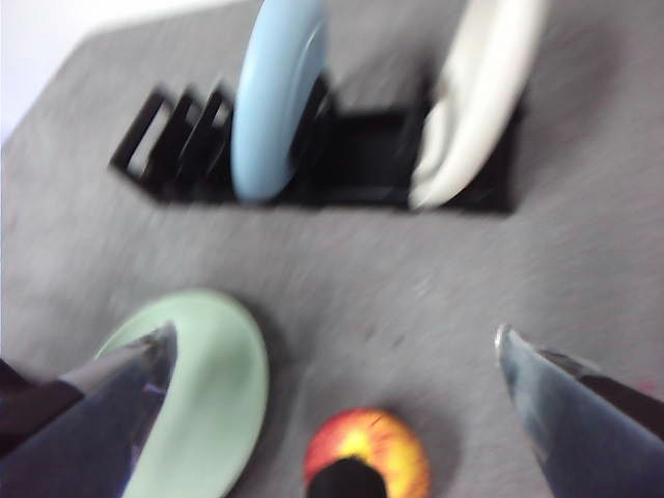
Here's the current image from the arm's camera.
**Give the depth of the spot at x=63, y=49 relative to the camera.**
89.0 centimetres

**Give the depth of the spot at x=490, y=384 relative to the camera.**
32.3 centimetres

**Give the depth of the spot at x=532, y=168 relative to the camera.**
39.4 centimetres

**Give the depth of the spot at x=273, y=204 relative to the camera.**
48.3 centimetres

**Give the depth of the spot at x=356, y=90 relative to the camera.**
53.1 centimetres

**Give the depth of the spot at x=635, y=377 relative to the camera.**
29.3 centimetres

